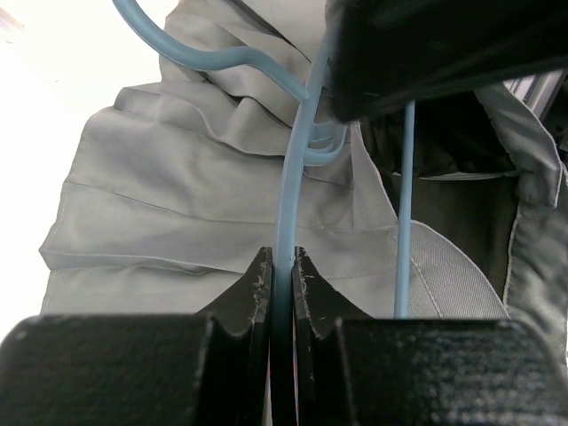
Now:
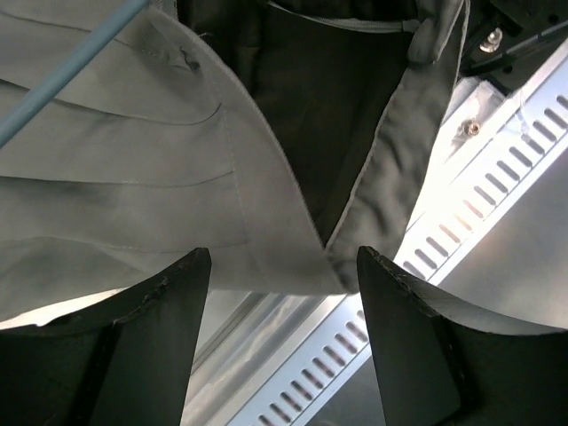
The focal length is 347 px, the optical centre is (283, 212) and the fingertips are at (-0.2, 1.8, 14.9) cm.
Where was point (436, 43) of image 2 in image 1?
[549, 196]
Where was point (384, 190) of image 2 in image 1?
[534, 296]
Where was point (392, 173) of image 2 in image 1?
[536, 282]
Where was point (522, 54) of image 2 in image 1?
out of view
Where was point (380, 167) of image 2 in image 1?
[523, 279]
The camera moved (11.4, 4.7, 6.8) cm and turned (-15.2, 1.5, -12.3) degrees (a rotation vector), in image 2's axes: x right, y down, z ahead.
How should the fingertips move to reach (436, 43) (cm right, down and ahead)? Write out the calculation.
Same point in image 1: (549, 196)
Lens distortion: small
Without the rotation = (549, 196) rotated by (15.2, -1.5, 12.3) degrees = (549, 160)
Parallax in y = 160 − 43 = 117 px
Pixels from centre = 160 − 212 = -52 px
Depth = (focal length × move down − pixels from centre × move ahead) ÷ parallax = (347 × 4.7 − (-52) × 6.8) ÷ 117 = (1630.9 − (-353.6)) ÷ 117 = 1984.5 ÷ 117 = 17.0 cm
Right of the camera = (x − centre x) × depth ÷ focal length = (436 − 283) × 17.0 ÷ 347 = 7.5 cm
Down from the camera = (y − centre y) × depth ÷ focal length = (43 − 212) × 17.0 ÷ 347 = -8.3 cm
Offset = (right, down, depth) − fingertips = (7.5, -8.3, 17.0) − (-0.2, 1.8, 14.9) = (7.7, -10.1, 2.1) cm
Would closing now pinch that exact spot? no
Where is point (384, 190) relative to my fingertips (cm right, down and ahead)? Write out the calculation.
Same point in image 1: (534, 296)
Lens distortion: small
Without the rotation = (534, 296) rotated by (15.2, -1.5, 12.3) degrees = (497, 249)
Parallax in x = 497 − 384 = 113 px
Pixels from centre = 497 − 283 = 214 px
Depth = (focal length × move right − pixels from centre × move ahead) ÷ parallax = (347 × 11.4 − 214 × 6.8) ÷ 113 = (3955.8 − 1455.2) ÷ 113 = 2500.6 ÷ 113 = 22.1 cm
Right of the camera = (x − centre x) × depth ÷ focal length = (384 − 283) × 22.1 ÷ 347 = 6.4 cm
Down from the camera = (y − centre y) × depth ÷ focal length = (190 − 212) × 22.1 ÷ 347 = -1.4 cm
Offset = (right, down, depth) − fingertips = (6.4, -1.4, 22.1) − (-0.2, 1.8, 14.9) = (6.6, -3.2, 7.2) cm
Would closing now pinch that exact spot? no
